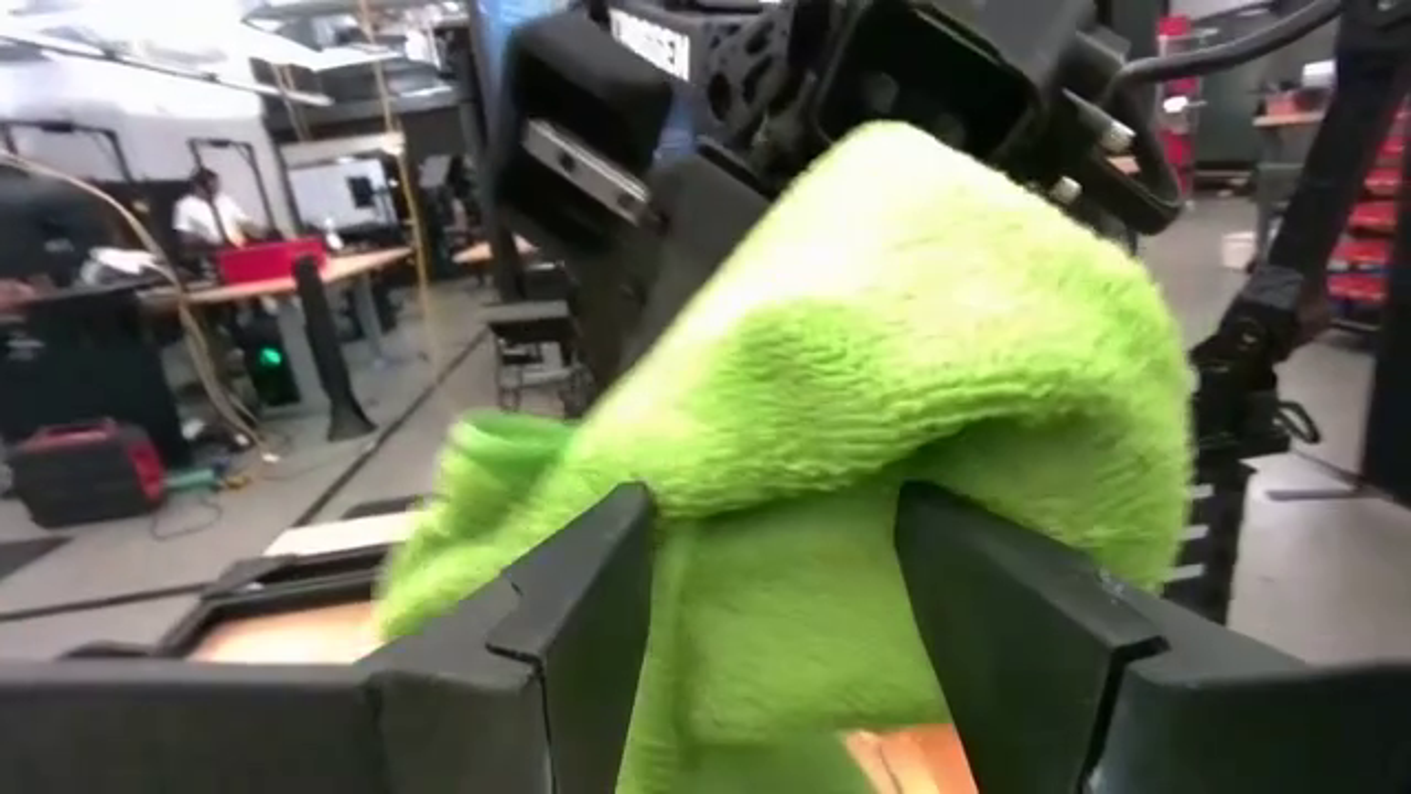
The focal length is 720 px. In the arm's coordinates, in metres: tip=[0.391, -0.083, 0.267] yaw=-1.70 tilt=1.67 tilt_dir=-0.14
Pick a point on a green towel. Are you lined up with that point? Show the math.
Green towel: at (922, 338)
Spot straight below the gripper: (781, 567)
Error right in the image ≈ 0.021 m
Error up in the image ≈ -0.011 m (measured parallel to the ground, though from here the point appears above the landing spot)
Image right, in the arm's axes = (cos(yaw), sin(yaw)) = (cos(-1.70), sin(-1.70)) = (-0.129, -0.992)
Image up, in the arm's axes = (-sin(yaw), cos(yaw)) = (0.992, -0.129)
Move = error right × image right + error up × image up = 0.021 × (-0.129, -0.992) + (-0.011) × (0.992, -0.129) = (-0.014, -0.019) m
Goal = tip + move = (0.391, -0.083) + (-0.014, -0.019) = (0.377, -0.102) m
Length of the move = √((-0.014)² + (-0.019)²) = 0.024 m
Lined up (within 0.02 m)? 0.024 ≥ 0.02, so no
